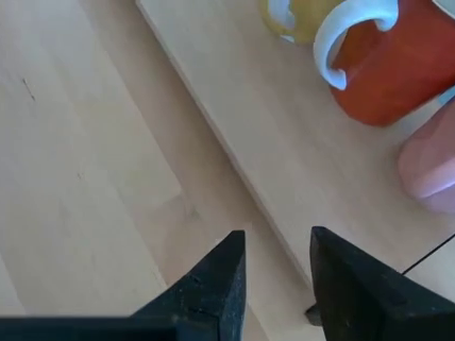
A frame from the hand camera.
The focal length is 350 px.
Operator: In the approach direction, what's the distance between the fingertips and the raised board at <254, 138> in millimetres?
Robot: 170 mm or so.
Operator: In the left-right direction, how far is the raised board at <254, 138> from the fingers in millimetres?
Robot: 2 mm to the left to line up with the raised board at <254, 138>.
